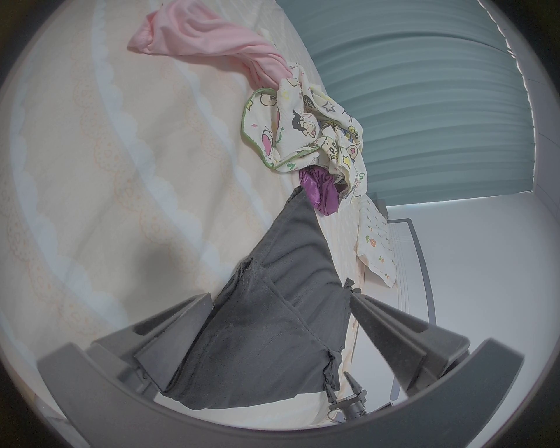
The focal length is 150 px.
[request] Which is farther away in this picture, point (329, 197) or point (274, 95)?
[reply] Point (329, 197)
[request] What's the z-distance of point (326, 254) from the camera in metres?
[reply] 0.315m
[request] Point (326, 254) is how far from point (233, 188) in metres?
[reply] 0.248m
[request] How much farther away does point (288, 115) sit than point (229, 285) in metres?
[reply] 0.051m
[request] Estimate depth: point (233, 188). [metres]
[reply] 0.140m
